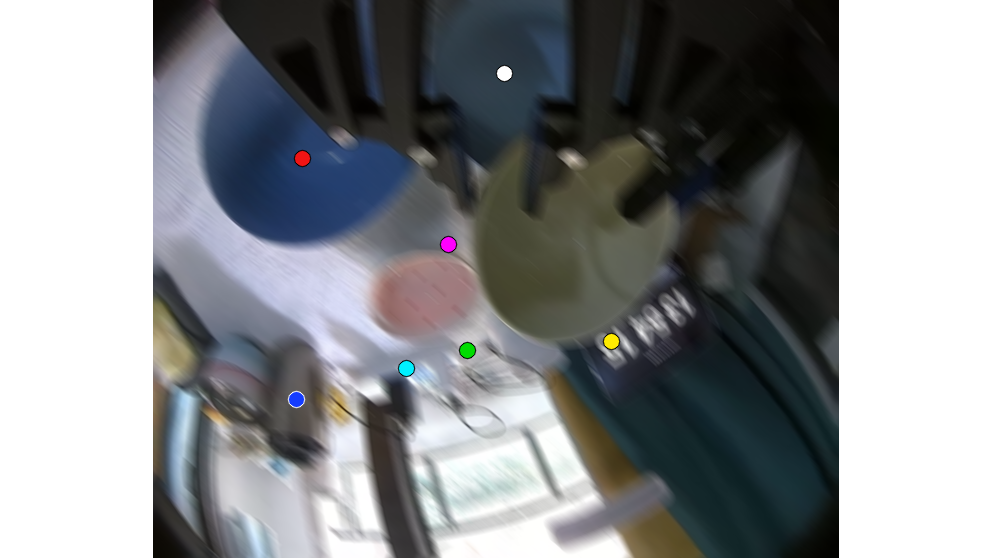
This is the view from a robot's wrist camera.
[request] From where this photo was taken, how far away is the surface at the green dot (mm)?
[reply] Roughly 422 millimeters
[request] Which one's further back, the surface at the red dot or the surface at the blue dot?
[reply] The surface at the blue dot
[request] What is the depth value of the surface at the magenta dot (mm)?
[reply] Roughly 287 millimeters
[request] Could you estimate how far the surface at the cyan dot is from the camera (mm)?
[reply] Roughly 370 millimeters
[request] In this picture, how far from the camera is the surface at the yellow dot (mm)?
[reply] Roughly 401 millimeters
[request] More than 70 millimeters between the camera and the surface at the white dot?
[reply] Yes
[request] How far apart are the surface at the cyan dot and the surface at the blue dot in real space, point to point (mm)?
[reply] Roughly 178 millimeters
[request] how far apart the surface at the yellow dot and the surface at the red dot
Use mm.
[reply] Roughly 472 millimeters
